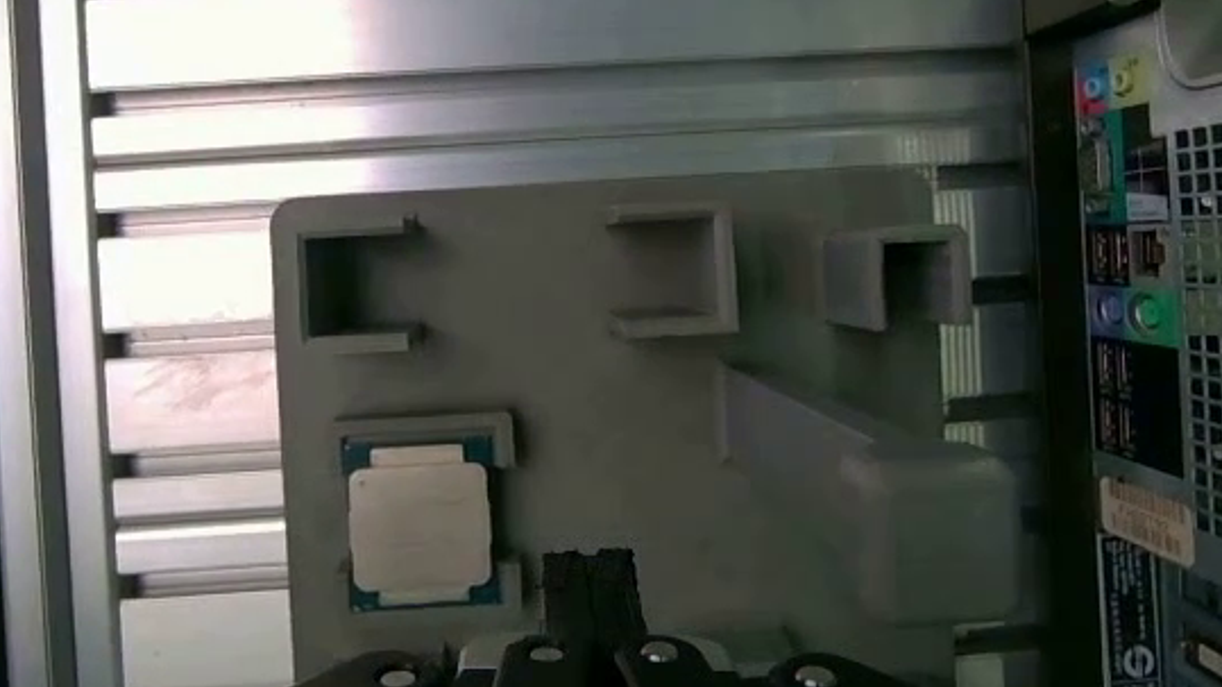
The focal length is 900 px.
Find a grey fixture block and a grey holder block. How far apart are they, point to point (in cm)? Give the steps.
Grey fixture block: pixel (681, 243), depth ≈ 29.3 cm
Grey holder block: pixel (903, 284), depth ≈ 28.5 cm
Gap in the image plane ≈ 7.1 cm
Depth gap = 29.3 − 28.5 = 0.8 cm
Total distance = √(gap in the image plane² + depth gap²) = √(7.1² + 0.8²) = 7.1 cm
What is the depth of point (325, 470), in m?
0.289
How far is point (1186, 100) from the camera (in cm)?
24.2
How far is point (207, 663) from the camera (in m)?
0.294
